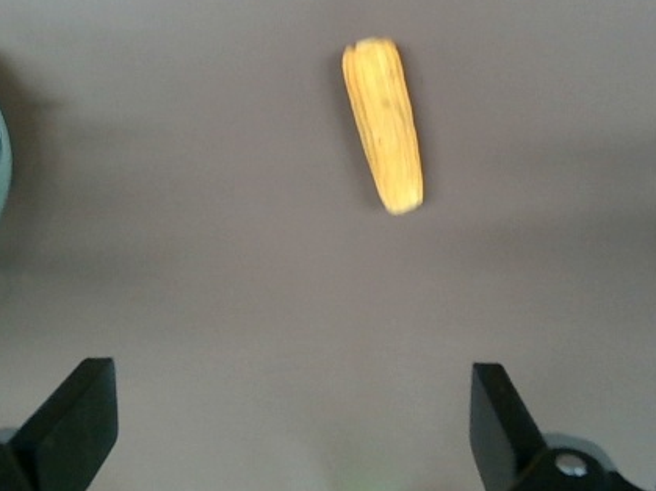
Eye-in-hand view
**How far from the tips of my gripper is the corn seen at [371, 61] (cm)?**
38.0 cm

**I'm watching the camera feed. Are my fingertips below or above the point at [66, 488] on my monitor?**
above

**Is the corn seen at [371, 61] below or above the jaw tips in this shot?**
above

